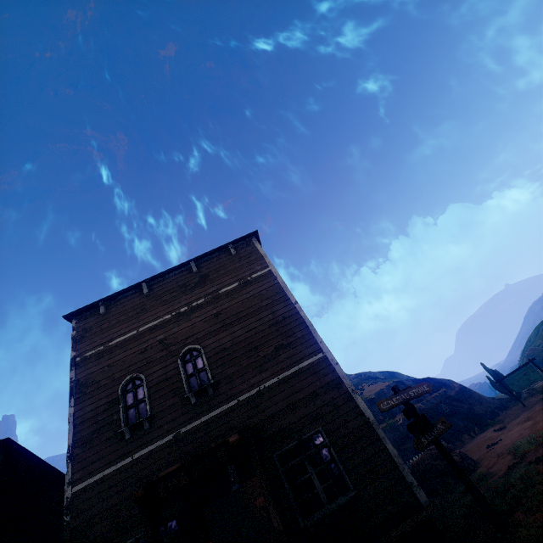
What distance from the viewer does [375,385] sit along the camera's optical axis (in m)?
33.2

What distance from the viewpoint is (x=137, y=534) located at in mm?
6406

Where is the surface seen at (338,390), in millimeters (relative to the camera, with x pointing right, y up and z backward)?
(1881, -3367, -7668)

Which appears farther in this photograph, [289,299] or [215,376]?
[289,299]

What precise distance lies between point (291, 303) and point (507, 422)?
19.0 m

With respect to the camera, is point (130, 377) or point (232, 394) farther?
point (130, 377)

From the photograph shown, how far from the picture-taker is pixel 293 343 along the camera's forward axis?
8.77 meters

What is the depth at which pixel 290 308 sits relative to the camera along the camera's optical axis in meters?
9.58

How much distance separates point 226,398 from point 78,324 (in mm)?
6996

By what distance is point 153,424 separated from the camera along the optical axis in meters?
7.90

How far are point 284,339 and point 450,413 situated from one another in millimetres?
21453

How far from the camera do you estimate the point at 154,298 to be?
10.9m

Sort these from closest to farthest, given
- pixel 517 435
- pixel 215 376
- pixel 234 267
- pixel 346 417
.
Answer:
pixel 346 417
pixel 215 376
pixel 234 267
pixel 517 435

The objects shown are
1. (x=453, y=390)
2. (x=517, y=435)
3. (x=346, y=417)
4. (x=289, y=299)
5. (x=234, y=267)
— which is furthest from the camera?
(x=453, y=390)

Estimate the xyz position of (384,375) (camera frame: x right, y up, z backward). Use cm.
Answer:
(1949, -1788, -4672)

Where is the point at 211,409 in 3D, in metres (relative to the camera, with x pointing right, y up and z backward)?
(-1.74, -4.02, -7.91)

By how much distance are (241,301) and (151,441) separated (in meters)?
4.96

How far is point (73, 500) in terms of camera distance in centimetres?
705

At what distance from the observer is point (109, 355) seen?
376 inches

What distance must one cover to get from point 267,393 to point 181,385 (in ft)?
8.99

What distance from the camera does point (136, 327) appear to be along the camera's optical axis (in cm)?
1012

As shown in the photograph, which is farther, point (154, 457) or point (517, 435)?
point (517, 435)

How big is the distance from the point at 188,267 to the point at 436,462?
13999 millimetres
